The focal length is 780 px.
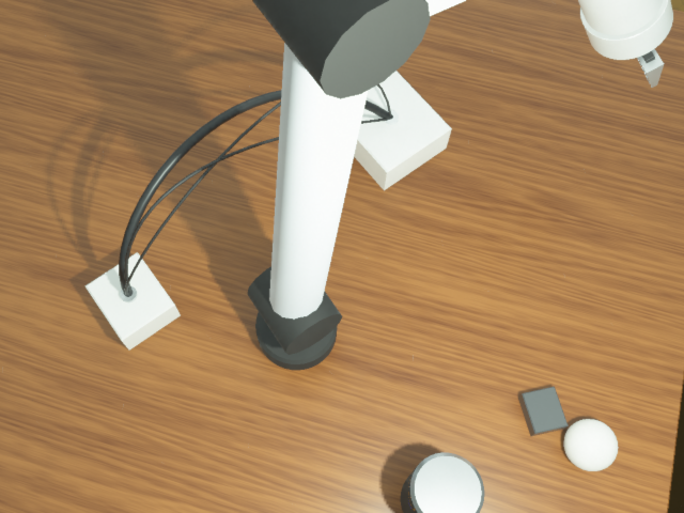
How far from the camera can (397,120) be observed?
100.0 cm

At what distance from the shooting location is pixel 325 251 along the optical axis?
0.686 m

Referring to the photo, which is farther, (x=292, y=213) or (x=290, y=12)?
(x=292, y=213)

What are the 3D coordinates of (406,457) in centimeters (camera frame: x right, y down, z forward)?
(7.4, 23.1, 89.2)

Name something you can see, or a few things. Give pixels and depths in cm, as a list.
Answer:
- ball (590, 445): 84.9 cm
- block (542, 410): 89.6 cm

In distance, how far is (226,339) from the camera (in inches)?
37.02

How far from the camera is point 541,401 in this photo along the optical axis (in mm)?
900

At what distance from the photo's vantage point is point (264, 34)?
1.118m

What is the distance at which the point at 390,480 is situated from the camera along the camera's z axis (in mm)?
882

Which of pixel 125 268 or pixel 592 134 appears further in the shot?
pixel 592 134

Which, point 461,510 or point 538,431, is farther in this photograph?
point 538,431

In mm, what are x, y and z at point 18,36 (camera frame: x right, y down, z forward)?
(-469, -319, 1107)

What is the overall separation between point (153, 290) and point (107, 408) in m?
0.149

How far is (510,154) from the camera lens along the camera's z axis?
105.0cm

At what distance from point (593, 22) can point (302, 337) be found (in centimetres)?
42.8

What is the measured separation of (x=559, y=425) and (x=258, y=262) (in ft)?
1.339

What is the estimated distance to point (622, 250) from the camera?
1.000 meters

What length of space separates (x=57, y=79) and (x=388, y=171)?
1.617 feet
